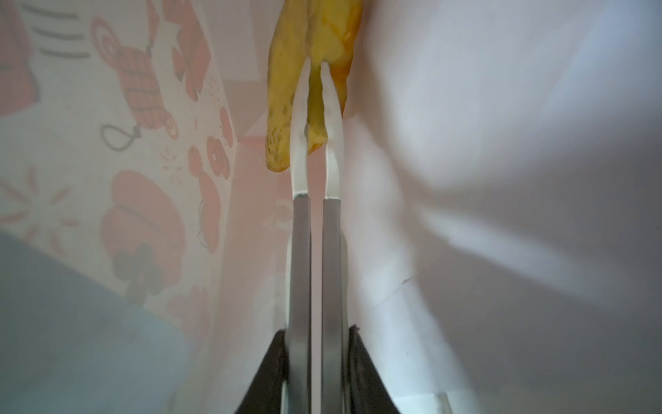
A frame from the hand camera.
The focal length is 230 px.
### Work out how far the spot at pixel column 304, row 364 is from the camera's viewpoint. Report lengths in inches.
3

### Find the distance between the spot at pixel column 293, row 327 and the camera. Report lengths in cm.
8

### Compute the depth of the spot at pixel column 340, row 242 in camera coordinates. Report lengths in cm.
9

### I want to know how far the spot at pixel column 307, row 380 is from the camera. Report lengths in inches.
3

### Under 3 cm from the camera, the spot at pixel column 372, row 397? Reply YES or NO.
NO

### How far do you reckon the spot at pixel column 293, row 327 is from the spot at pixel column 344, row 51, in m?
0.12

